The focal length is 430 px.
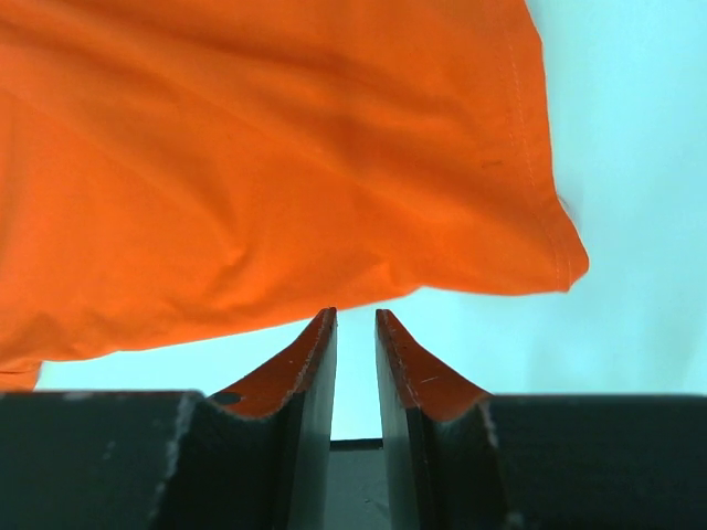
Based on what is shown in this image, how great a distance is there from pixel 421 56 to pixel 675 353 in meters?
0.242

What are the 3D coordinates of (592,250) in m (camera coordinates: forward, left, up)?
(0.241, -0.132, 0.010)

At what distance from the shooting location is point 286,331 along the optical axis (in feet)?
0.939

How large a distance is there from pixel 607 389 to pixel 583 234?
12.1 cm

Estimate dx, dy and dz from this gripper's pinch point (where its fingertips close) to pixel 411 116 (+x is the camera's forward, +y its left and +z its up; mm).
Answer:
(56, -26, 89)

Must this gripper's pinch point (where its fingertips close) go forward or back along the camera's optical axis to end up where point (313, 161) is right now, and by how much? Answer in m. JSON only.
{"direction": "forward", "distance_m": 0.073}

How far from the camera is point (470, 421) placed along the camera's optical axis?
38 millimetres

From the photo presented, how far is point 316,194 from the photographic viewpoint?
0.233m

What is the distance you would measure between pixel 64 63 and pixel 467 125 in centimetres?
19.6

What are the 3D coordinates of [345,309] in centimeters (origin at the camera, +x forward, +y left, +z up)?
(27.3, 0.8, -2.6)

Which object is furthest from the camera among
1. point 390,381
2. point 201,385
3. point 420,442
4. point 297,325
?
point 201,385

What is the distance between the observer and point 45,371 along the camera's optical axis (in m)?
0.319

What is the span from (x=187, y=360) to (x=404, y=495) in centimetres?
26.9

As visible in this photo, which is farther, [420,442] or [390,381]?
[390,381]

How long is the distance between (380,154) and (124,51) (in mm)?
128

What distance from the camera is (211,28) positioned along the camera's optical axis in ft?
0.623

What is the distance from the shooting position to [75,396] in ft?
0.114

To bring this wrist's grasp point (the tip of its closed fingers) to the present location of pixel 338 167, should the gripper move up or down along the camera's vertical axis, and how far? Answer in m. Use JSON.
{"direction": "up", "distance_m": 0.069}

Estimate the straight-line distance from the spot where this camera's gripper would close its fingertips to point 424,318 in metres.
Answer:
0.132

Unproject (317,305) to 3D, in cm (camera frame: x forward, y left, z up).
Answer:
(26.8, 2.5, -2.3)

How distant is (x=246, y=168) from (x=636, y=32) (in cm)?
19.3

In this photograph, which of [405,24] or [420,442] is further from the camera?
[405,24]

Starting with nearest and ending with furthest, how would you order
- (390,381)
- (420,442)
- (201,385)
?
(420,442)
(390,381)
(201,385)

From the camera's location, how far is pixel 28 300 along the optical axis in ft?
0.924

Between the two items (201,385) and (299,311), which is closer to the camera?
(299,311)

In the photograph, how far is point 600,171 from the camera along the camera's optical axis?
220mm

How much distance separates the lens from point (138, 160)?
0.755 ft
